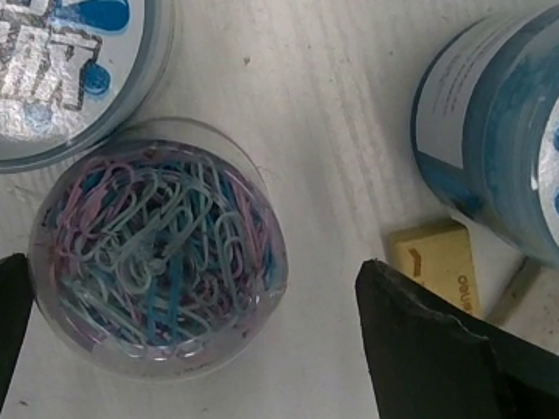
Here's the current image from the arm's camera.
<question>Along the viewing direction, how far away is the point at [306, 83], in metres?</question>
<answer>The camera is 0.181 m from the point at [306, 83].</answer>
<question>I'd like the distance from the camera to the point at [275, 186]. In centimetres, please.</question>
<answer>Roughly 18.8 cm from the viewpoint.</answer>
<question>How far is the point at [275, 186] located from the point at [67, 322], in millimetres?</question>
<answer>Approximately 76 mm.</answer>
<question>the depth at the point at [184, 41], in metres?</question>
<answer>That's 0.175 m.</answer>
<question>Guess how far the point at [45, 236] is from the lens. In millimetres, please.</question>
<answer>137 mm or so.</answer>
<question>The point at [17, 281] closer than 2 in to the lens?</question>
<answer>no</answer>
